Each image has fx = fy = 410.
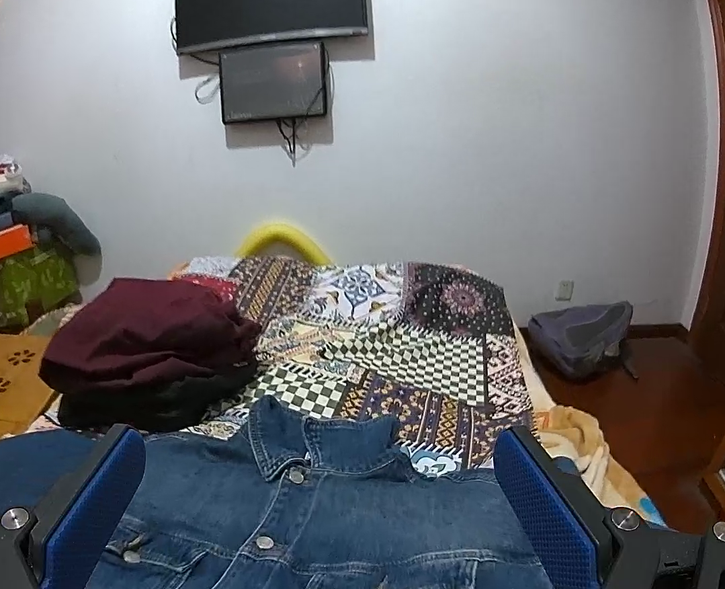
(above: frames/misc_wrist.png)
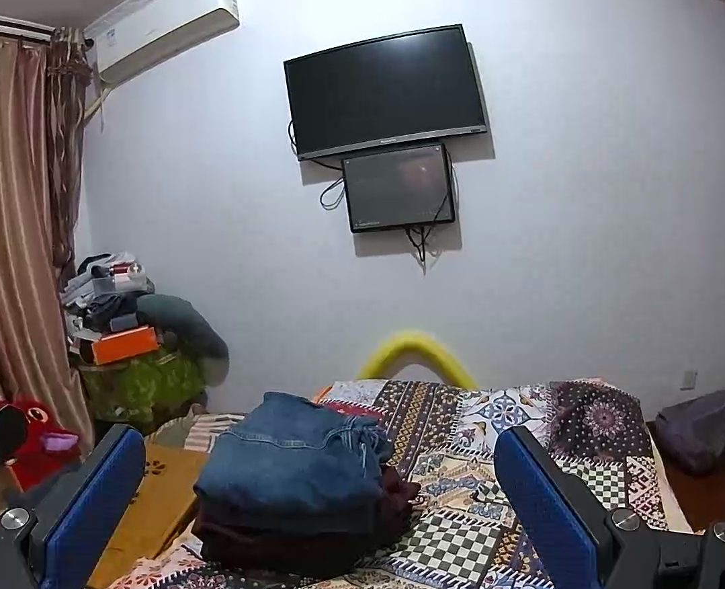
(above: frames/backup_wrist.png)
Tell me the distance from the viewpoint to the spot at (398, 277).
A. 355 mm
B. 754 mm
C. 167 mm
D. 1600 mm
D

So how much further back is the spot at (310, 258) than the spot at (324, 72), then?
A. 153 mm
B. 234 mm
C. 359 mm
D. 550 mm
B

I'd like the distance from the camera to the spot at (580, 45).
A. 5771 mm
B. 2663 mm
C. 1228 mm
C

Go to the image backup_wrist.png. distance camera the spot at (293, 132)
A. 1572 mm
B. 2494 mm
A

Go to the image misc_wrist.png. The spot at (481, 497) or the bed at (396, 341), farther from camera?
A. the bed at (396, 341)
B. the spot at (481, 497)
A

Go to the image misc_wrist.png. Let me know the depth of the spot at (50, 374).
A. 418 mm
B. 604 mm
A

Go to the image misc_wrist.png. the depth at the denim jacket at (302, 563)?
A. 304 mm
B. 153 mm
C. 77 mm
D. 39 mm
A

